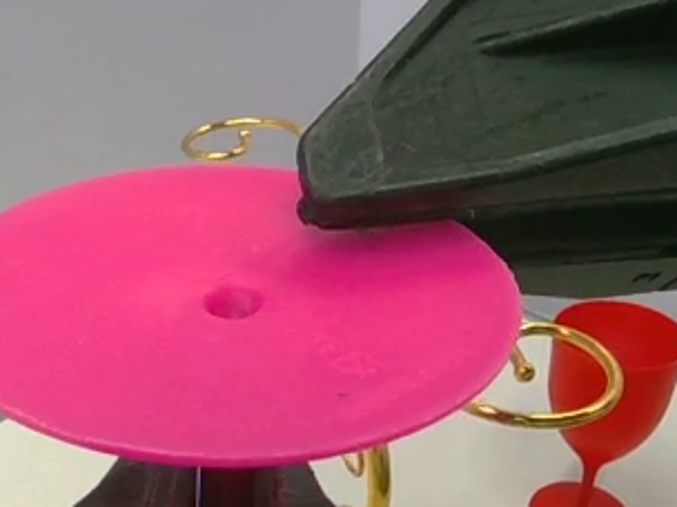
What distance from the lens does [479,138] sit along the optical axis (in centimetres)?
13.3

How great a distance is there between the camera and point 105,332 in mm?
103

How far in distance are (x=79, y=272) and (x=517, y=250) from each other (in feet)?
0.246

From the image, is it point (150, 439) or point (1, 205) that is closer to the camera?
point (150, 439)

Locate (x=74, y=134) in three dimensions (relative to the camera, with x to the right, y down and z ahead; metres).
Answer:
(-0.227, -0.101, 0.743)

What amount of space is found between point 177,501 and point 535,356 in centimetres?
77.4

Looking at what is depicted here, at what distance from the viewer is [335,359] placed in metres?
0.103

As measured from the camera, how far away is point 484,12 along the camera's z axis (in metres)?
0.143

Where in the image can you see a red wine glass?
(649, 374)

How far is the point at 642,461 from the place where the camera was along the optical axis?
0.715m

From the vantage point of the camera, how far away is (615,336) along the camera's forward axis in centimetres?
60.0

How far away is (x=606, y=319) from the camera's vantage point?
23.82 inches

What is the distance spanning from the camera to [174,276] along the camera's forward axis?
0.381 ft

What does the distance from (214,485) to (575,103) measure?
0.078m

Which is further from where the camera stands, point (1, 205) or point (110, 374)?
point (1, 205)

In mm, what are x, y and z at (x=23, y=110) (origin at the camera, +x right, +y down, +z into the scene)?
(-254, -115, 698)

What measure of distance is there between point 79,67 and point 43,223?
0.644 m

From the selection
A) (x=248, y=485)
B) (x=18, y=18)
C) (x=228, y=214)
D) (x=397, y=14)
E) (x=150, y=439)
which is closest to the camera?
(x=150, y=439)
